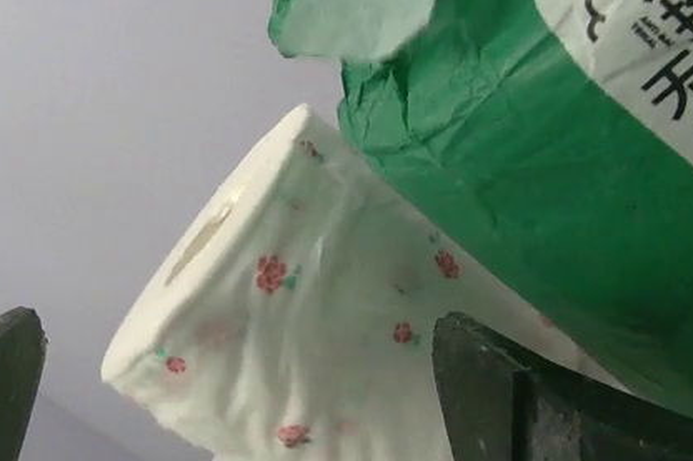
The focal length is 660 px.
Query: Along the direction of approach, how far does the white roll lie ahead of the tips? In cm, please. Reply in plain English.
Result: The remaining forward travel before the fingers are even with the white roll is 0.6 centimetres.
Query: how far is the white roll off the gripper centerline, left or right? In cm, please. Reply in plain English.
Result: The lateral shift required before the jaws line up with the white roll is 0.6 centimetres to the right.
